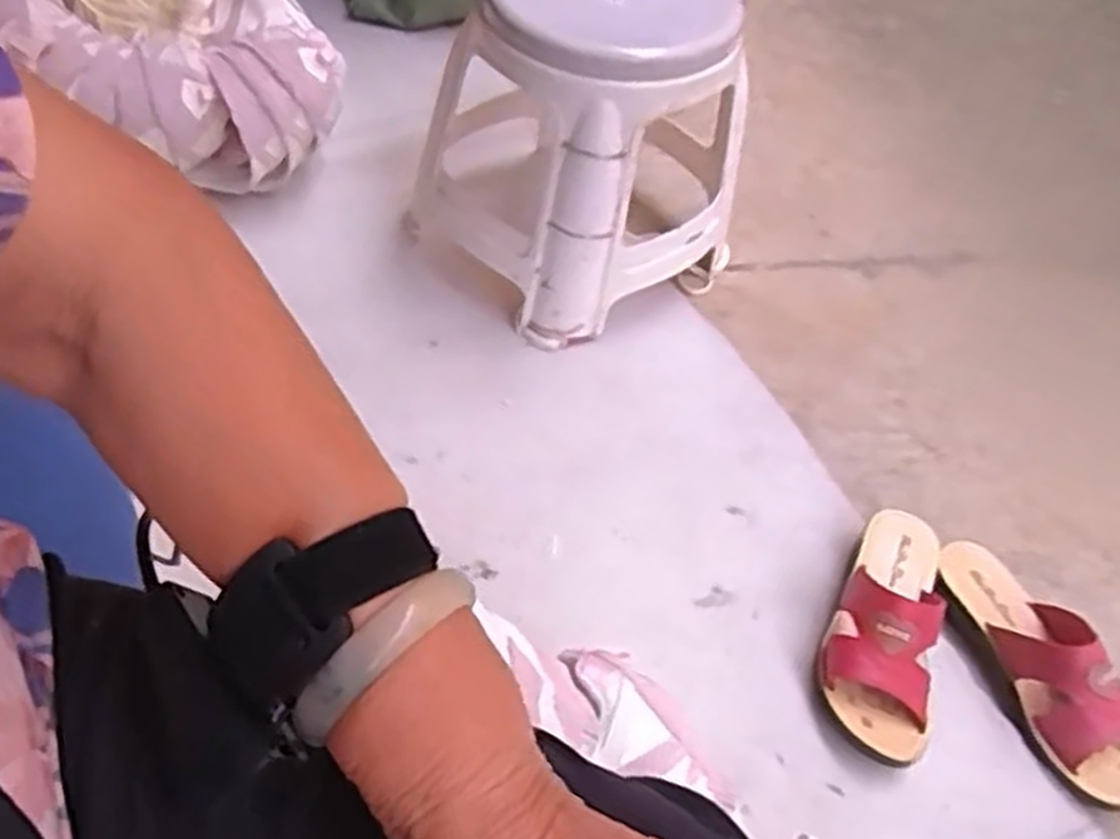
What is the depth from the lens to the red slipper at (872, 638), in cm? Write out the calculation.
Edge pixels: (899, 510), (866, 751)
True span parallel to the image plane: about 20.3 cm
Span in the image = sqrt((899 - 866)^2 + (751 - 510)^2) = 243 px
Focal length: about 980 px
Distance from the camera = focal length * true span / span in the image = 980 * 20.3 / 243 = 81.9 cm
